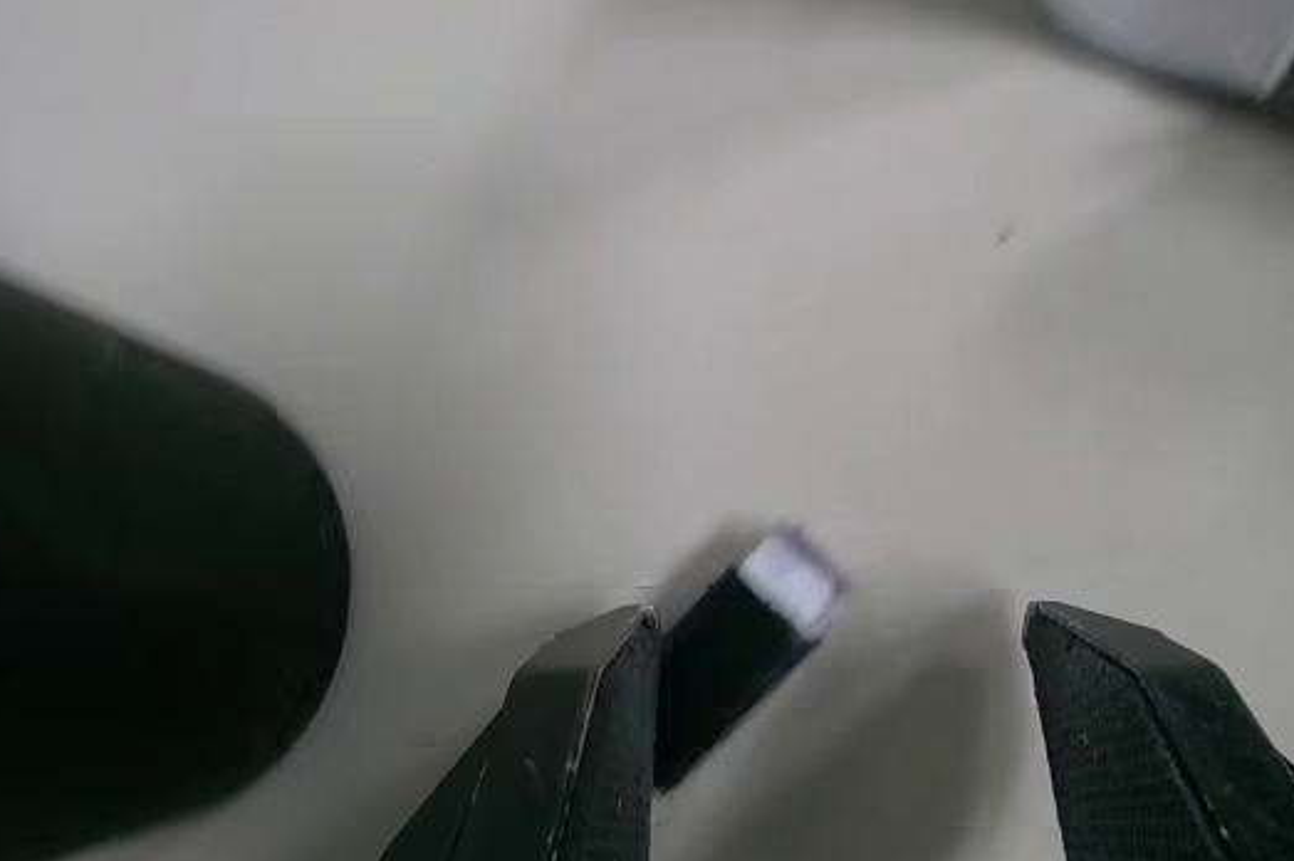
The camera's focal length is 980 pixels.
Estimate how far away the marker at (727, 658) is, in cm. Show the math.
Physical size ≈ 1.4 cm
Opposite edges: (683, 614), (765, 696)
Size in the image = sqrt((765 - 683)^2 + (696 - 614)^2) = 116 px
Depth = focal length * physical size / size in the image = 980 * 1.4 / 116 = 11.8 cm
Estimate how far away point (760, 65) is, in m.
0.124
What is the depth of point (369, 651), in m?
0.123
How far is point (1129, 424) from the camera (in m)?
0.108
